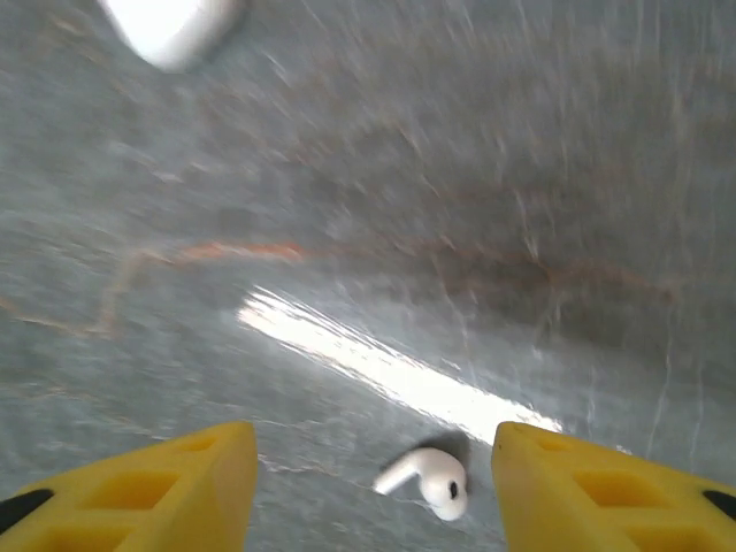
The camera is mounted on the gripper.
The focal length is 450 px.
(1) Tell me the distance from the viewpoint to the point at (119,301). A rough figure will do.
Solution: around 0.19 m
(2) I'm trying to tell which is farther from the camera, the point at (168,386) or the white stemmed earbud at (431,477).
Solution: the point at (168,386)
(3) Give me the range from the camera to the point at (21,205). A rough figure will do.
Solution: around 0.20 m
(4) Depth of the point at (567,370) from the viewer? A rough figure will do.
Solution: around 0.13 m
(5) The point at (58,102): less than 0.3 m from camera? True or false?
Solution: true
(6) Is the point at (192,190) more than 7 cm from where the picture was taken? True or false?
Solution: true
